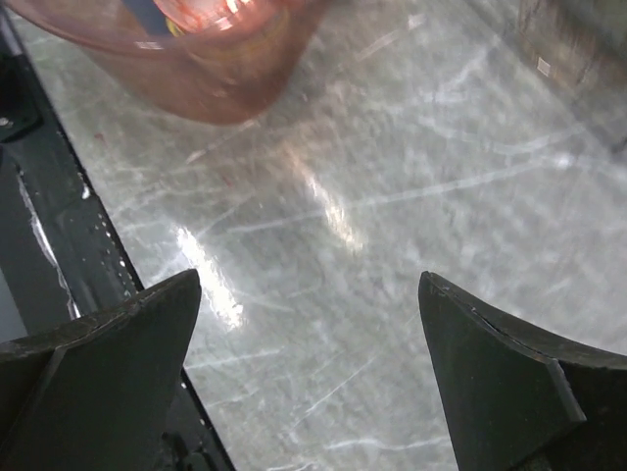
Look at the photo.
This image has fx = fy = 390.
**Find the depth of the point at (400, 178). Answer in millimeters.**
403 mm.

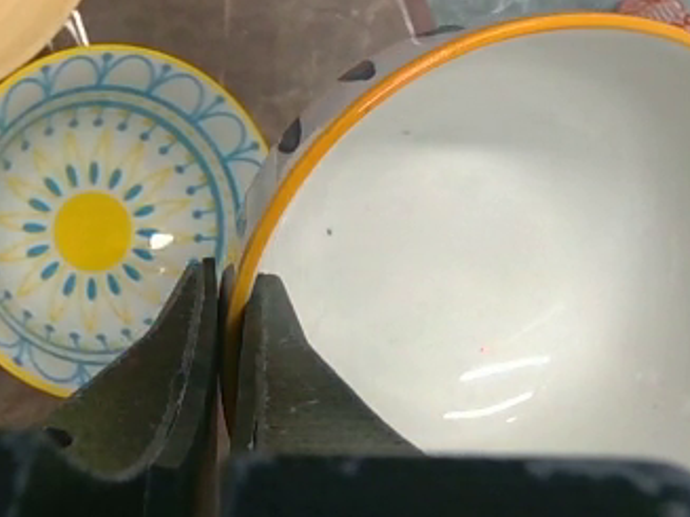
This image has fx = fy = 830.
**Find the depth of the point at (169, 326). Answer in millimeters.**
112 mm.

